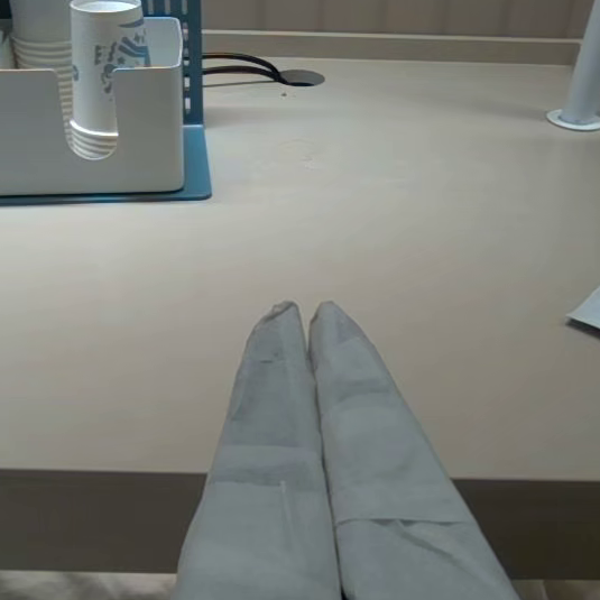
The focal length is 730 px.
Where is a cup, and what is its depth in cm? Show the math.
Pixel: (110, 33)
Edges: (72, 65), (150, 64)
Span in pixels = √((150 − 72)² + (65 − 64)²) = 78 px
Physical span ≈ 5.9 cm
Distance from the camera = focal length × physical span ÷ span in pixels = 730 × 5.9 ÷ 78 = 55.2 cm
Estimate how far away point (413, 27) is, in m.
0.909
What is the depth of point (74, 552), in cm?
42.3
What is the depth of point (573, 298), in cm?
50.6
